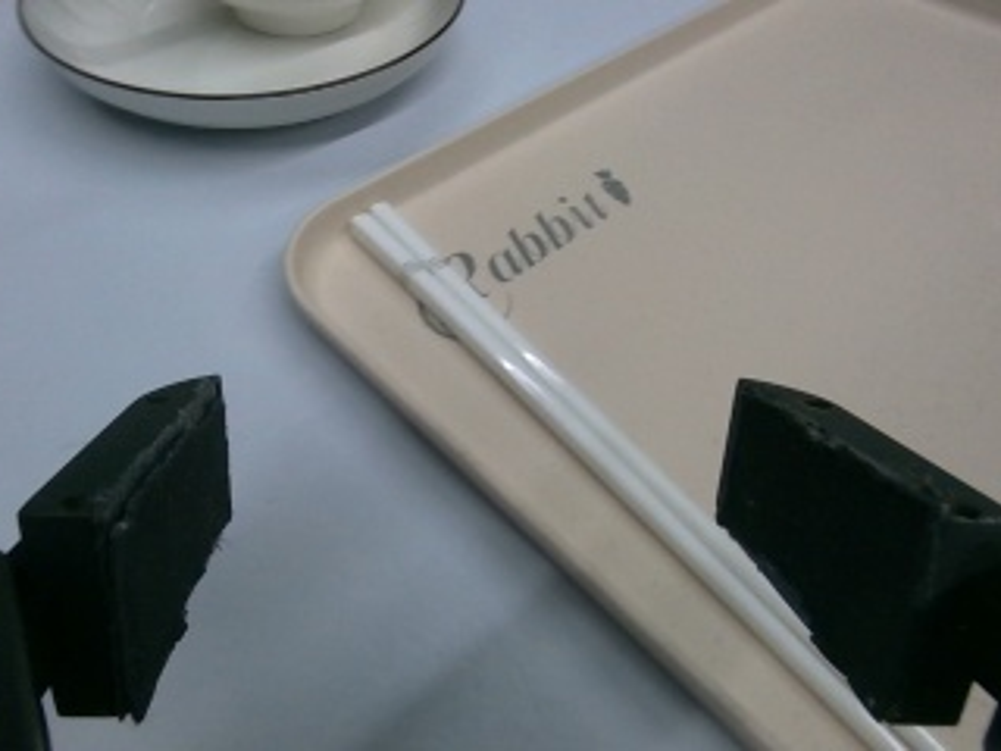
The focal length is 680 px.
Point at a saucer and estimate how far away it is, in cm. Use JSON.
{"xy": [161, 54], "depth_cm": 28.8}
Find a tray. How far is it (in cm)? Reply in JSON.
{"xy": [774, 208], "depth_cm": 24.7}
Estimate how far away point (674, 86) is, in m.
0.295
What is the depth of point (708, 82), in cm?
29.7
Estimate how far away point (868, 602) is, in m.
0.073
